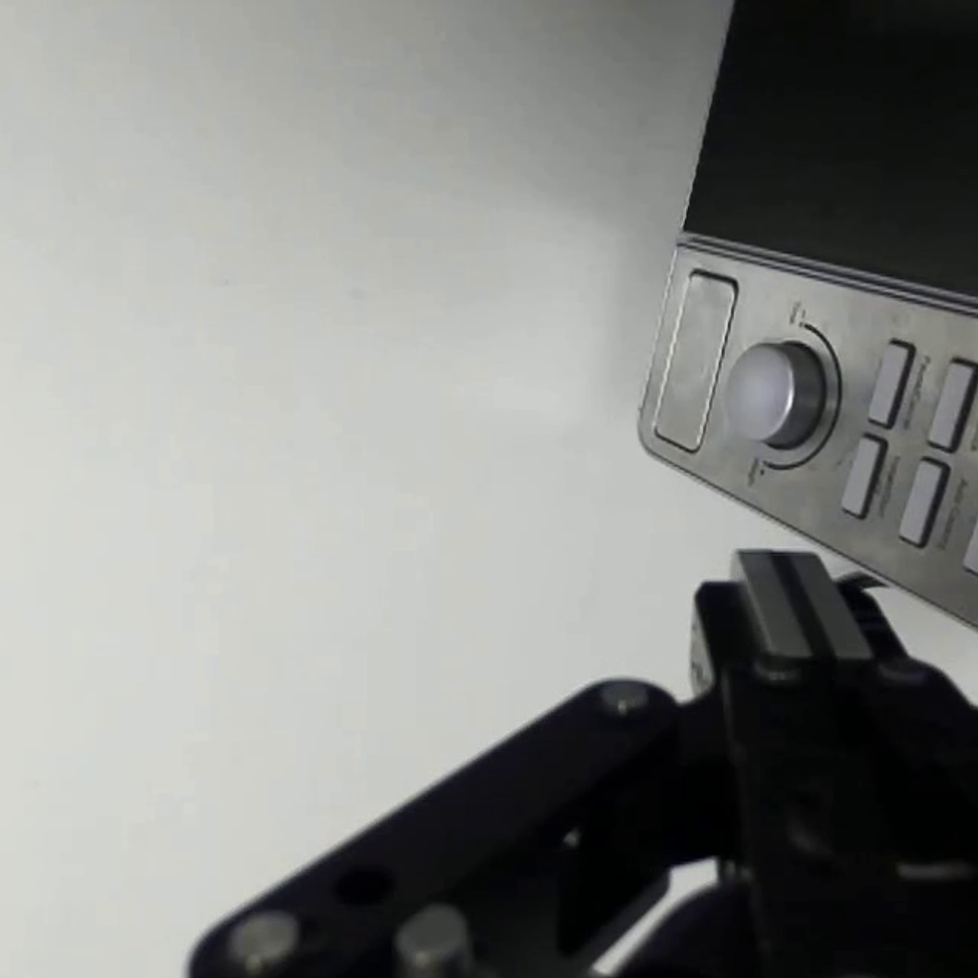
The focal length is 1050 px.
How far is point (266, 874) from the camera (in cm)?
39.0
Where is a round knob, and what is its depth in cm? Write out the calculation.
Pixel: (776, 386)
Edge pixels: (775, 343), (775, 447)
Size in the image = 447 − 343 = 104 px
Real size ≈ 3.1 cm
Distance = focal length × real size ÷ size in the image = 1050 × 3.1 ÷ 104 = 31.3 cm
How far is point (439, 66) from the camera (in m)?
0.323
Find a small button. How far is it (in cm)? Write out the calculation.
Pixel: (960, 383)
Edge pixels: (940, 447), (966, 363)
Size in the image = √((966 − 940)² + (447 − 363)²) = 88 px
Real size ≈ 2.2 cm
Distance = focal length × real size ÷ size in the image = 1050 × 2.2 ÷ 88 = 26.2 cm
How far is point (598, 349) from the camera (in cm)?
38.9
